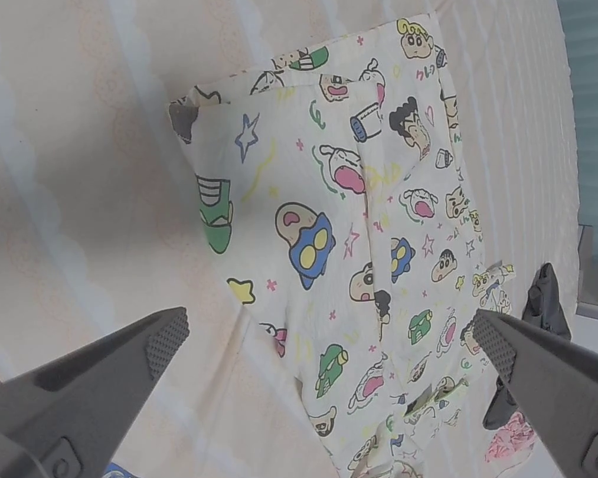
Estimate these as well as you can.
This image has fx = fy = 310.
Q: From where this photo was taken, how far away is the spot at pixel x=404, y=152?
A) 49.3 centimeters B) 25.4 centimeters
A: B) 25.4 centimeters
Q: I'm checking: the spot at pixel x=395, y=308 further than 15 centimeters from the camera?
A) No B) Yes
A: B) Yes
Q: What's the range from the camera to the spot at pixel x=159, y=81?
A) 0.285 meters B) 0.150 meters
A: B) 0.150 meters
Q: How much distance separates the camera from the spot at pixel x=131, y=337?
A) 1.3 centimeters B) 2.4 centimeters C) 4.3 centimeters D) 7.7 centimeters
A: D) 7.7 centimeters
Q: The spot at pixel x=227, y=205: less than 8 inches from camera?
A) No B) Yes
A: B) Yes
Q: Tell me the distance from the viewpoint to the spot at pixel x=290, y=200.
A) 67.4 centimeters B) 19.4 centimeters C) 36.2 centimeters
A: B) 19.4 centimeters
